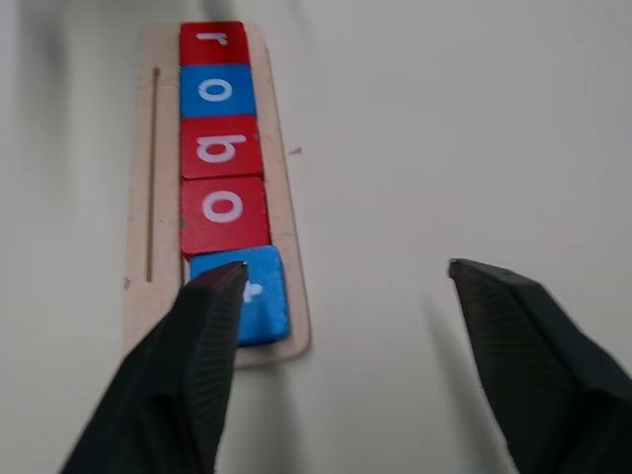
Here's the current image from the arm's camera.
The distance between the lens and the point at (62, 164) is 15.9cm.
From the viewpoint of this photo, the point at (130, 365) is 6.5cm away.
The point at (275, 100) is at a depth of 17.9cm.
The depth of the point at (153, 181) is 15.3cm.
